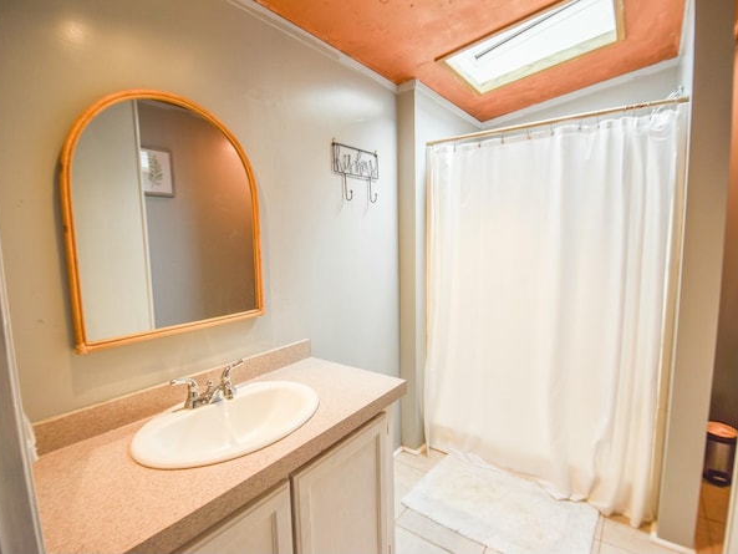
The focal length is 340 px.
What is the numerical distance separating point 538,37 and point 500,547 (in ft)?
8.88

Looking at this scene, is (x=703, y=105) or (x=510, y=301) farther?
(x=510, y=301)

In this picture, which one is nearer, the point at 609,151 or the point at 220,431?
the point at 220,431

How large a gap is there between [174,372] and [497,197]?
6.00 ft

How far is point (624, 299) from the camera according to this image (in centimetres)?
169

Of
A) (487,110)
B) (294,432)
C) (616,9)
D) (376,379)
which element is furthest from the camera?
(487,110)

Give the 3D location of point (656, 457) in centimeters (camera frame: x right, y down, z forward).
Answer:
(138, 87, 167)

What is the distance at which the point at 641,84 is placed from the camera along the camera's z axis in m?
2.19

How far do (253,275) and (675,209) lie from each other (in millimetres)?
1838

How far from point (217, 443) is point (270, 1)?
1.65 metres

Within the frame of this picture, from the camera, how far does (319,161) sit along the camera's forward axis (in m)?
1.62

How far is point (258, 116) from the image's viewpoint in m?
1.37

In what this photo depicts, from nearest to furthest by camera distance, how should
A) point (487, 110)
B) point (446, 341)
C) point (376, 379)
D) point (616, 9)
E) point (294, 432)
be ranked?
point (294, 432)
point (376, 379)
point (616, 9)
point (446, 341)
point (487, 110)

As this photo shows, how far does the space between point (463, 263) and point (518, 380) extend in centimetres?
75

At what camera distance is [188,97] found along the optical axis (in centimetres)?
116

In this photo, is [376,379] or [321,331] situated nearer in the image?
[376,379]

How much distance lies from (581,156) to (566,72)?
2.47 ft

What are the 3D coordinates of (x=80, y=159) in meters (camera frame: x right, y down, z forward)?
(-0.81, -0.33, 0.93)

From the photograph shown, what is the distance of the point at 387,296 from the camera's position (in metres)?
2.13

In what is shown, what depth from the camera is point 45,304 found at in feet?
2.92

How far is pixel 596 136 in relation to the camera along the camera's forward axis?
172 cm

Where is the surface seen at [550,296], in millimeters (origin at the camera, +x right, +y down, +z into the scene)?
(989, 109, 1880)

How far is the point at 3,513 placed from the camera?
35cm
